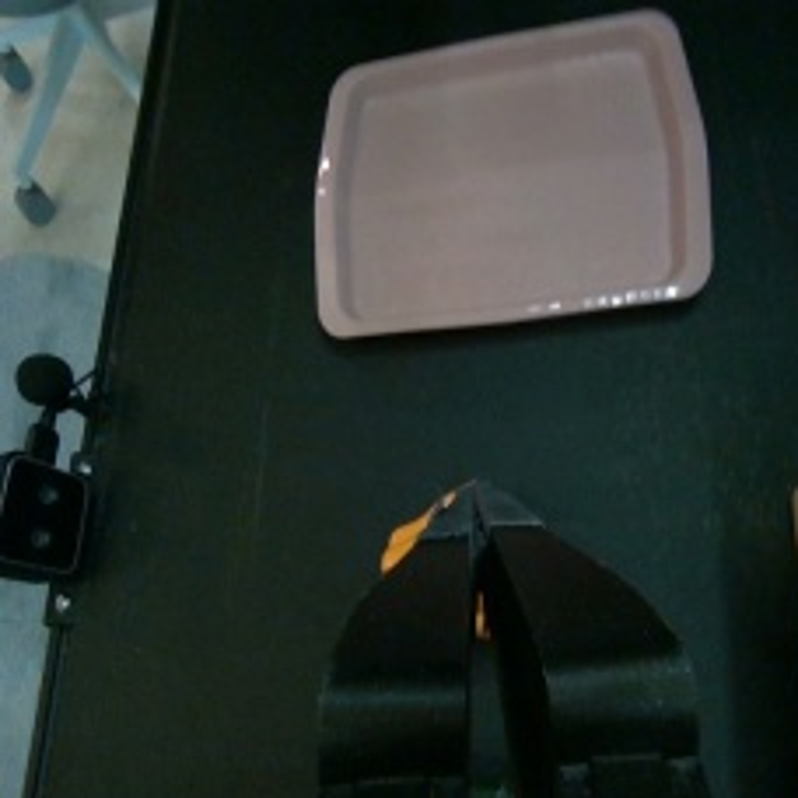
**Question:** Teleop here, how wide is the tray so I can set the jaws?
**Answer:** 0.163 m

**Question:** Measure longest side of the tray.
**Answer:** 0.240 m

